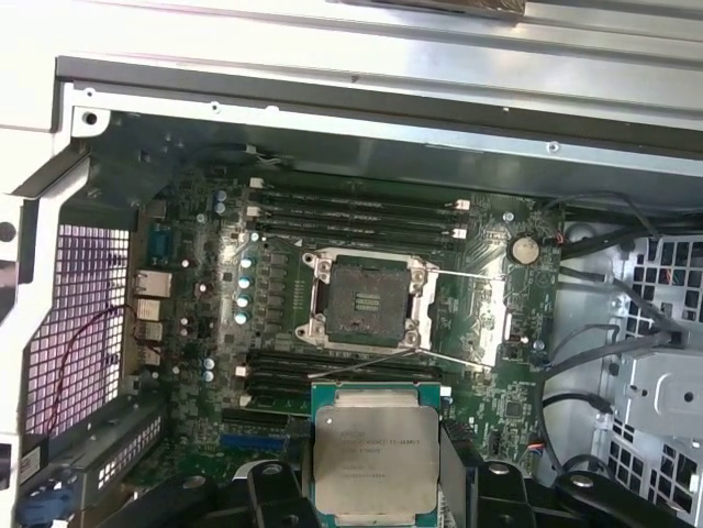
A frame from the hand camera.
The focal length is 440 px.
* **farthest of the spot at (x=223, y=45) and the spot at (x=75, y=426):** the spot at (x=223, y=45)
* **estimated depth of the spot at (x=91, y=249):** 24.2 cm
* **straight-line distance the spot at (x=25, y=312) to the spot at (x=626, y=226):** 39.7 cm
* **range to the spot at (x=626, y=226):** 34.4 cm
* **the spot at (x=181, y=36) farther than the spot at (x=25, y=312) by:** 15.2 cm
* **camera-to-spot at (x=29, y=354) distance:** 17.9 cm
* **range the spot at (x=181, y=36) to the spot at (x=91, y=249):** 19.6 cm
